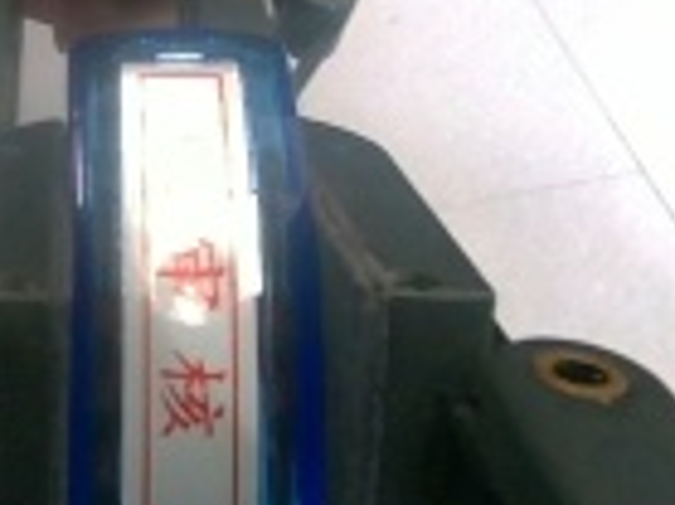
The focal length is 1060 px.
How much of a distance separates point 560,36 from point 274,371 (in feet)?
1.057

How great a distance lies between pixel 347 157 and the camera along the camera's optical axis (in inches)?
3.96

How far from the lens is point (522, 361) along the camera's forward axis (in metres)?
0.079

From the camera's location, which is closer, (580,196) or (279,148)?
(279,148)

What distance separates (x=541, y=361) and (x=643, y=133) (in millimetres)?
294

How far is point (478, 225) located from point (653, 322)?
5.4 centimetres

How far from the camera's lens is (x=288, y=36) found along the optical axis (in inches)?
6.36

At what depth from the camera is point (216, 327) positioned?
8.9 centimetres

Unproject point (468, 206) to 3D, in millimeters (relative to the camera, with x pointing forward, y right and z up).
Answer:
(342, 38, 15)

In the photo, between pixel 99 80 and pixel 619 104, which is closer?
pixel 99 80

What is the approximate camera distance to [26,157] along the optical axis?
9.5 centimetres

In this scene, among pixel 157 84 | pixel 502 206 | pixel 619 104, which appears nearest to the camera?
pixel 157 84

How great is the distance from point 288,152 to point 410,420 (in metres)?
0.027

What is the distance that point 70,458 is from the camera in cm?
8.6

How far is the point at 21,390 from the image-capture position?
0.251ft

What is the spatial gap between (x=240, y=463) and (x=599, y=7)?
34.3cm

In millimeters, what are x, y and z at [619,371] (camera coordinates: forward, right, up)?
(80, 18, -8)

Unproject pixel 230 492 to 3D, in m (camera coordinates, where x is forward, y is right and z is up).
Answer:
(0.089, -0.009, -0.020)

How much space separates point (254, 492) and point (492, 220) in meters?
0.256

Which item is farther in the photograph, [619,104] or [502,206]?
[619,104]

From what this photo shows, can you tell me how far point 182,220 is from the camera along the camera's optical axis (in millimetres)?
91

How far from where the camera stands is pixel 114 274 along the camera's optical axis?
8.8 cm

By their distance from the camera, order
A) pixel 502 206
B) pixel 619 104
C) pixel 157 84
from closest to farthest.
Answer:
pixel 157 84
pixel 502 206
pixel 619 104
